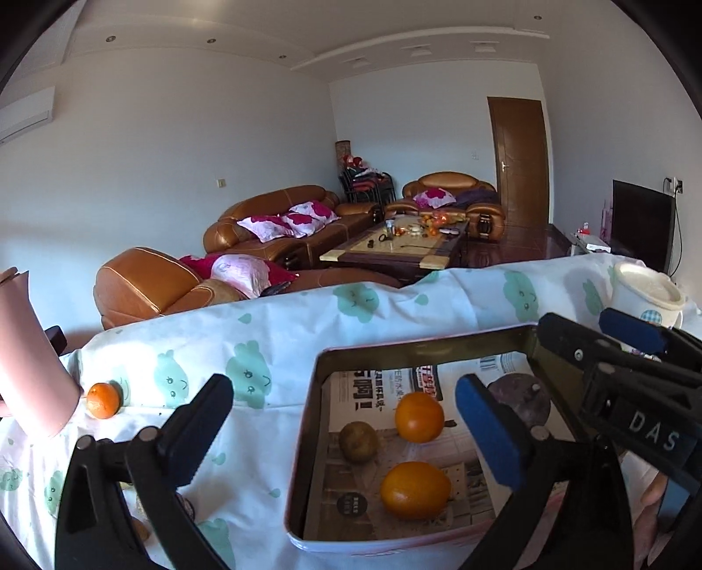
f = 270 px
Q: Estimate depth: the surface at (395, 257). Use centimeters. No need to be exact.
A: It's roughly 150 cm from the lens.
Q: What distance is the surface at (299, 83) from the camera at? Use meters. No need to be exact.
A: About 3.10 m.
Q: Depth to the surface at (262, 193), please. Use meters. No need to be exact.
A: The depth is 2.95 m.
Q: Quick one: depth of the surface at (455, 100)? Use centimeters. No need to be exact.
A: Its depth is about 302 cm.
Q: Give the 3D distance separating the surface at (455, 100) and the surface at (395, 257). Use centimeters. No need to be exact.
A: approx 352 cm
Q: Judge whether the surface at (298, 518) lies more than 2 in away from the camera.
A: yes
